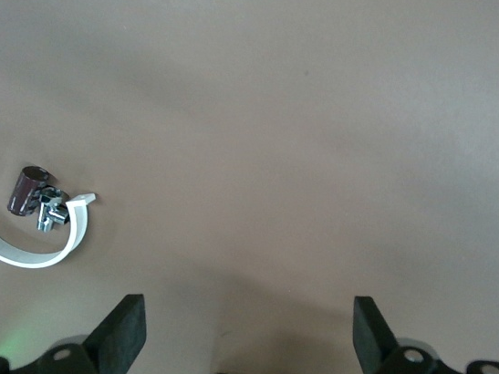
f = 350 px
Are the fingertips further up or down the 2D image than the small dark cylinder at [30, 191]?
down
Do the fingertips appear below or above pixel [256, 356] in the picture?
above
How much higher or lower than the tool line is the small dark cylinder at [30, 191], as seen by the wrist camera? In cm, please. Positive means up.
2.7
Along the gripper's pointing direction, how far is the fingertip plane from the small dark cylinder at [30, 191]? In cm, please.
27.0
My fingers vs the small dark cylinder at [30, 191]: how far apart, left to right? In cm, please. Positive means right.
-28.6
